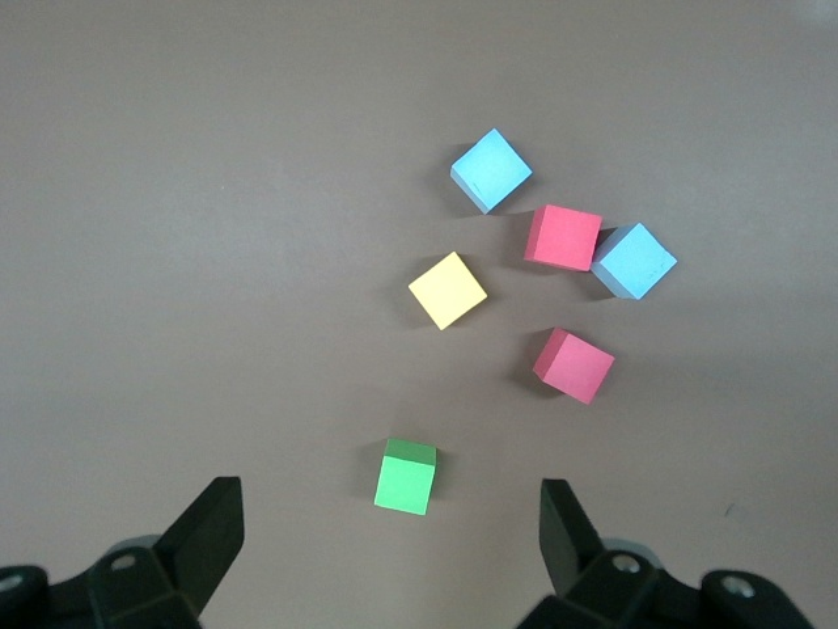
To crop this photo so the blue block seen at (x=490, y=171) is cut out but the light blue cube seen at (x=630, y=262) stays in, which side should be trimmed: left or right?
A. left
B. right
A. left
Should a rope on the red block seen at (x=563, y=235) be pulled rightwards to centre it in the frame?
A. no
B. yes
A. no
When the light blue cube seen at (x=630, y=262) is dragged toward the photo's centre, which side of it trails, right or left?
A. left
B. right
B. right
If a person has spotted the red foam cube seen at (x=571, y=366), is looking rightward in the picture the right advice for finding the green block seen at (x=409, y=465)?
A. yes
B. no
B. no
